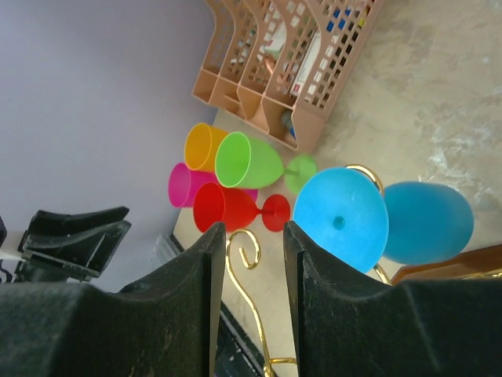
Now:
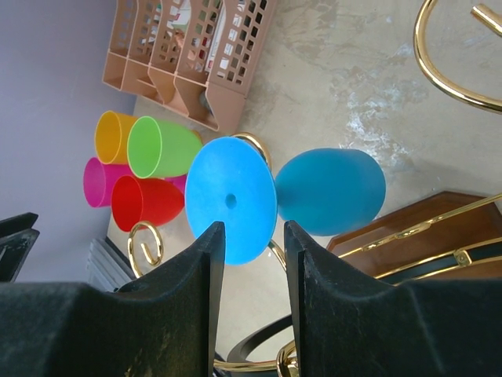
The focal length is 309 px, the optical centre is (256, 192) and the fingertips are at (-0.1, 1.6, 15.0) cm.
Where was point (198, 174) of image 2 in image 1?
[310, 195]
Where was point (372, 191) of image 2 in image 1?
[460, 228]
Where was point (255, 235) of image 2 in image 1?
[361, 256]
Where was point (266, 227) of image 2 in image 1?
[374, 251]
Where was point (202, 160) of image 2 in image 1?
[316, 183]
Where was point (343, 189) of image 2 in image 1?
[435, 224]
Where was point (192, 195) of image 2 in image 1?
[301, 212]
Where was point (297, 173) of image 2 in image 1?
[392, 204]
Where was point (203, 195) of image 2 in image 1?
[312, 214]
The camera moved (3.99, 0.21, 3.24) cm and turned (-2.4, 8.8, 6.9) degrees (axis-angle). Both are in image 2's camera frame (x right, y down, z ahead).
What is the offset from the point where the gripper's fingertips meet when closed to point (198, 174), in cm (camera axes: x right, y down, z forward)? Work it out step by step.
In image 1: (310, 195)
Lens distortion: small
Corrected for the turn = (310, 195) rotated by (2.4, -8.8, -6.9) degrees = (261, 179)
Parallax in x = 261 - 198 = 63 px
Pixels from centre = 261 - 256 = 5 px
Depth = (focal length × move right - pixels from centre × move ahead) / parallax = (309 × 3.99 - 5 × 3.24) / 63 = (1232.91 - 16.2) / 63 = 1216.71 / 63 = 19.3 cm
Right of the camera = (x - centre x) × depth / focal length = (198 - 256) × 19.3 / 309 = -3.6 cm
Down from the camera = (y - centre y) × depth / focal length = (174 - 192) × 19.3 / 309 = -1.1 cm
From the fingertips = (right, down, depth) - fingertips = (-3.6, -1.1, 19.3) - (-0.1, 1.6, 15.0) = (-3.5, -2.7, 4.3) cm
Between the fingers? no
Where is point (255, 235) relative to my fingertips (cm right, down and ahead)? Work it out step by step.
In image 1: (361, 256)
Lens distortion: small
Corrected for the turn = (361, 256) rotated by (2.4, -8.8, -6.9) degrees = (316, 231)
Parallax in x = 316 - 255 = 61 px
Pixels from centre = 316 - 256 = 60 px
Depth = (focal length × move right - pixels from centre × move ahead) / parallax = (309 × 3.99 - 60 × 3.24) / 61 = (1232.91 - 194.4) / 61 = 1038.51 / 61 = 17.0 cm
Right of the camera = (x - centre x) × depth / focal length = (255 - 256) × 17.0 / 309 = -0.1 cm
Down from the camera = (y - centre y) × depth / focal length = (235 - 192) × 17.0 / 309 = 2.4 cm
From the fingertips = (right, down, depth) - fingertips = (-0.1, 2.4, 17.0) - (-0.1, 1.6, 15.0) = (0.0, 0.8, 2.0) cm
Between the fingers? no
